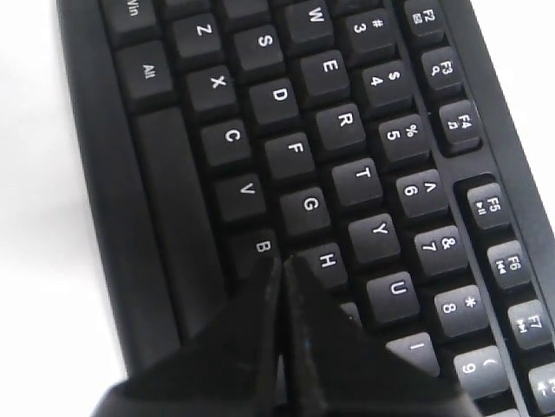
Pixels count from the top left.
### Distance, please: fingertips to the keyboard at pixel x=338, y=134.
~2.4 in

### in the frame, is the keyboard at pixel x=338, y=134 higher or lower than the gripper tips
higher

